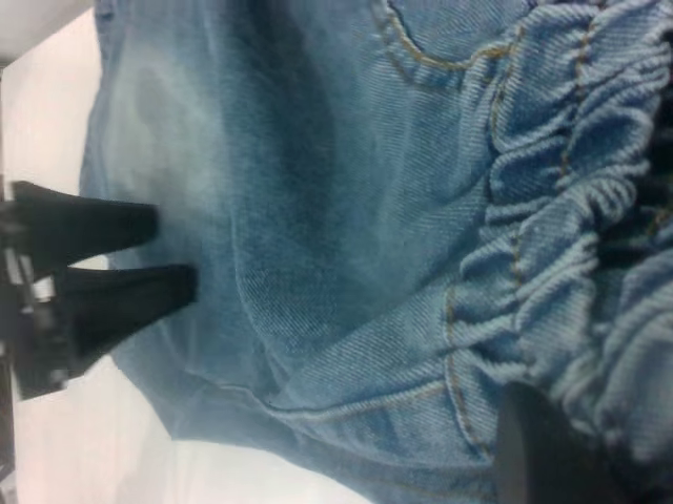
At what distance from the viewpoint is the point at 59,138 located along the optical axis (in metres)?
0.596

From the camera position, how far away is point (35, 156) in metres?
0.653

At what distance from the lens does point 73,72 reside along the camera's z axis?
1.861 ft

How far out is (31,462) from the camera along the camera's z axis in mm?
745

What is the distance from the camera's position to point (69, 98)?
57.3cm

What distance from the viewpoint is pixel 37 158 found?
647 mm

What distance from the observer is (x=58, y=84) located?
598 mm

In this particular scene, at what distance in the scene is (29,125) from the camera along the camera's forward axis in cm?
66.4

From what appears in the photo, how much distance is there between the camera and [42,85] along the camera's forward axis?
2.079 ft
